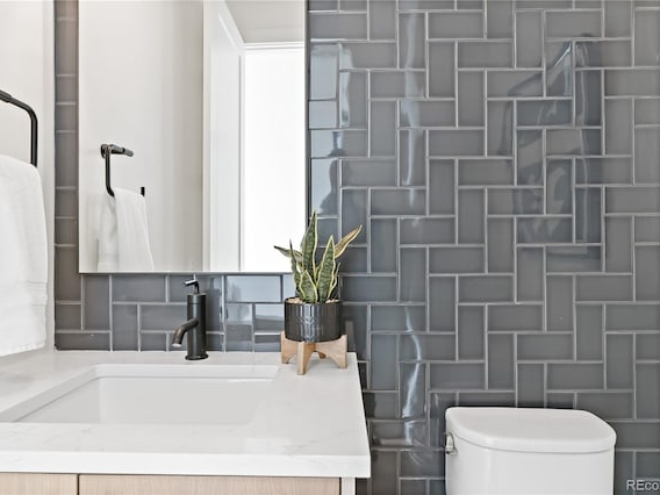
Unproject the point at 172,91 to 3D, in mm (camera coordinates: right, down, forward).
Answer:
(-434, -431, 1415)

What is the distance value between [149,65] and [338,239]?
712 mm

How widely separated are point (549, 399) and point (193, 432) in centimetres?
99

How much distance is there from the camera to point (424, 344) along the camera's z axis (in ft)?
4.54

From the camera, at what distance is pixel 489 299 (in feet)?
4.52

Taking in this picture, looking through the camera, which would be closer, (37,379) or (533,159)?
(37,379)

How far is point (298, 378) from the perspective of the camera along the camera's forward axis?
1.09m

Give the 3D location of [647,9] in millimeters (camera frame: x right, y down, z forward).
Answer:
(847, -633, 1366)

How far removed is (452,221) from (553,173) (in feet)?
0.97

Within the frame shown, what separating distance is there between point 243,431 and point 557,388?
3.10 ft

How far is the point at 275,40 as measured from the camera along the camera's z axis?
1.40 metres

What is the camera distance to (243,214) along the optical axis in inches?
55.3

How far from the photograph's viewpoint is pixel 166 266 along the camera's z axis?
141cm

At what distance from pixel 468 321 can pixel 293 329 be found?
0.52m

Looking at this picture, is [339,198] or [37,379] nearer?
[37,379]

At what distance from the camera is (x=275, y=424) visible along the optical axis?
82 centimetres

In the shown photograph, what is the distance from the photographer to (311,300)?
3.82ft

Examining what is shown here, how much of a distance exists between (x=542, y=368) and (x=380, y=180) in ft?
2.18

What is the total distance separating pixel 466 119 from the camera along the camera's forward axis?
138 centimetres

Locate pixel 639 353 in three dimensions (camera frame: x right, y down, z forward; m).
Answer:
(0.82, 0.28, 1.36)

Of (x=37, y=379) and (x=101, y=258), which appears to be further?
(x=101, y=258)
